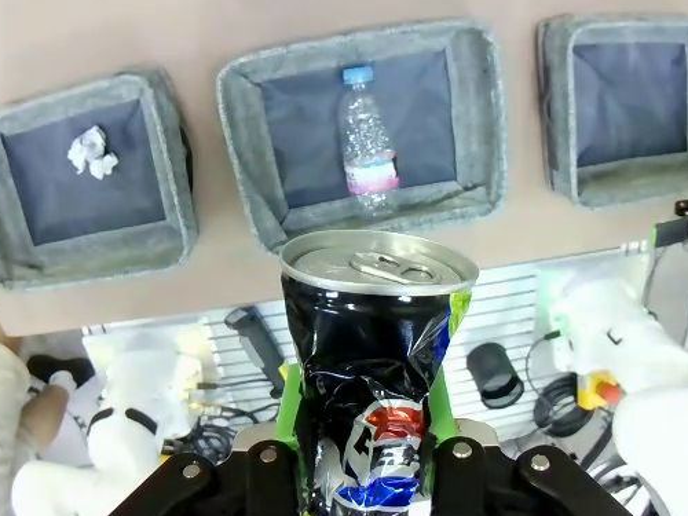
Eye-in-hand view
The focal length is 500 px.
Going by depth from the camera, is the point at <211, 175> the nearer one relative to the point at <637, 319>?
yes
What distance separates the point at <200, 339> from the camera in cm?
about 83.3 centimetres
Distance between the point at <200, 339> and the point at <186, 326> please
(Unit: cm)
about 3.3 centimetres
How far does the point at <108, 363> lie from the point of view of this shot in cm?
about 84.1 centimetres
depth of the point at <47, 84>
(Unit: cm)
about 50.9 centimetres
